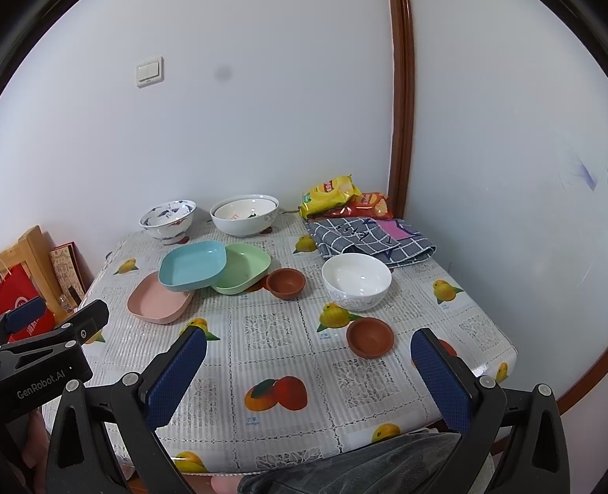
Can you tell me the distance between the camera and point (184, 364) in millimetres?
83

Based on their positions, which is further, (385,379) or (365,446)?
(385,379)

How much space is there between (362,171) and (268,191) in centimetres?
33.2

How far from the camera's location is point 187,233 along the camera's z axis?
0.67 meters

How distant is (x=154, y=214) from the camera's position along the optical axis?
2.112ft

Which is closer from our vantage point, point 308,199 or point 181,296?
point 181,296

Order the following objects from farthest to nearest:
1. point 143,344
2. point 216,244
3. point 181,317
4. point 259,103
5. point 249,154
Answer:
point 249,154, point 259,103, point 216,244, point 181,317, point 143,344

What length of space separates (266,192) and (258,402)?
630mm

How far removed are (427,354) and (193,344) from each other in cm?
10.4

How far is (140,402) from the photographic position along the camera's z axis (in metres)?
0.06

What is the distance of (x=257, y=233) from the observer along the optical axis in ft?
2.08

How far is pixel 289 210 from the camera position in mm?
799

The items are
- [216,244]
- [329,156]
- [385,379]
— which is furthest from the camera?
[329,156]

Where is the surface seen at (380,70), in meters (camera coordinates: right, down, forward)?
(0.250, -0.599, 0.624)

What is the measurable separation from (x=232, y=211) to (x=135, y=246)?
12.94 inches

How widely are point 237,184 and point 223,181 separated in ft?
0.15

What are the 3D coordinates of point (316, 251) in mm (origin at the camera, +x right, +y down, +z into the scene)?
(31, 11, 577)

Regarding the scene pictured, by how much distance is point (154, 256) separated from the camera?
0.56 meters

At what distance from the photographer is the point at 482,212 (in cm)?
48.1

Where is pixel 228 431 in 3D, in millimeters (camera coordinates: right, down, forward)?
(-95, 224, 221)

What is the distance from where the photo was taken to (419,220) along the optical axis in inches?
29.77

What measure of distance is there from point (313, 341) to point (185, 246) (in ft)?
1.11

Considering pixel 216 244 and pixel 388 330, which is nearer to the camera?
pixel 388 330
